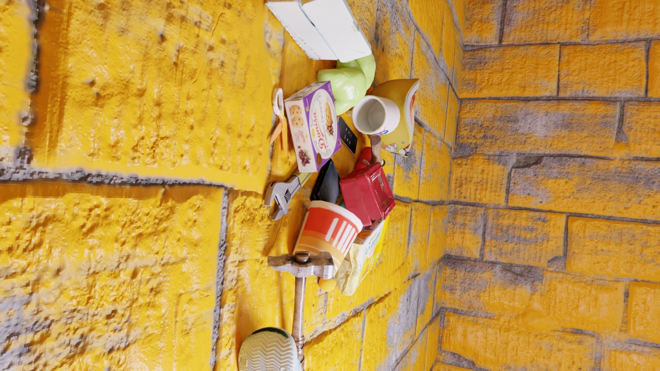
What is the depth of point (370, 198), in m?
1.105
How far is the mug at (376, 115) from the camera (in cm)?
116.4
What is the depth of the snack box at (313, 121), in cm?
92.9
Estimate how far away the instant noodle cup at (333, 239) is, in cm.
96.9
